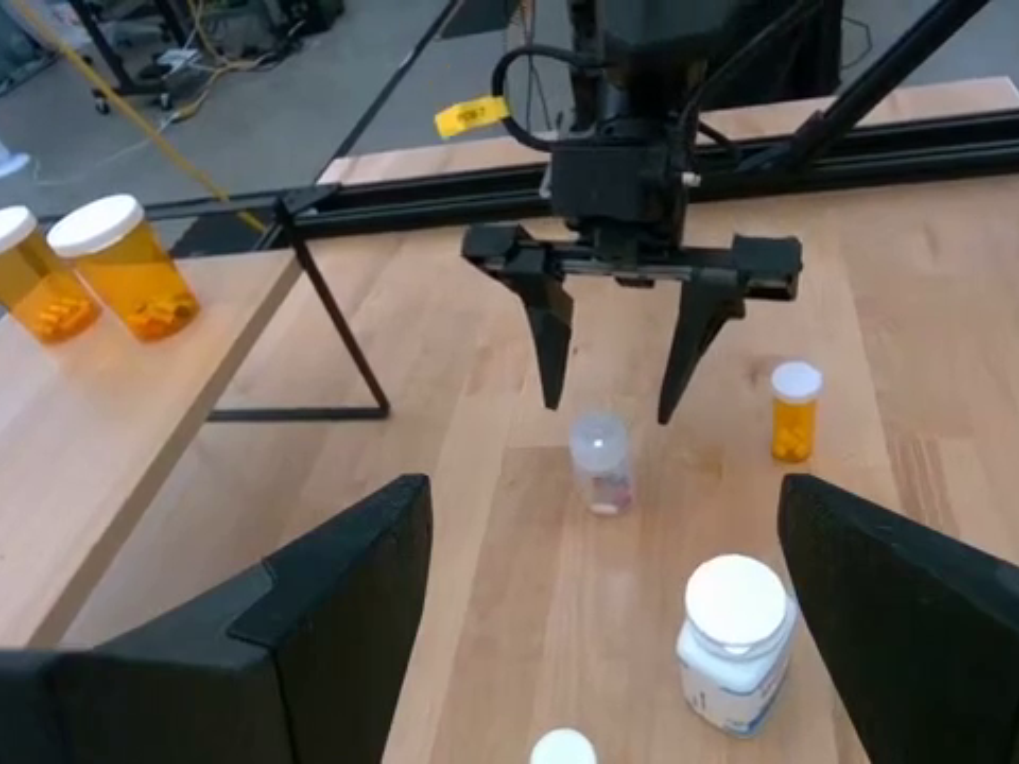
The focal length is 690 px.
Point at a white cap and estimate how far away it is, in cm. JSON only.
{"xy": [5, 226], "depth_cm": 35.9}
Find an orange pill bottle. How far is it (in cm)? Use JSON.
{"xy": [102, 236], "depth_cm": 32.9}
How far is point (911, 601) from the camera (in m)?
0.073
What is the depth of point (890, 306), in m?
0.476
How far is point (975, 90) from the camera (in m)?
0.650
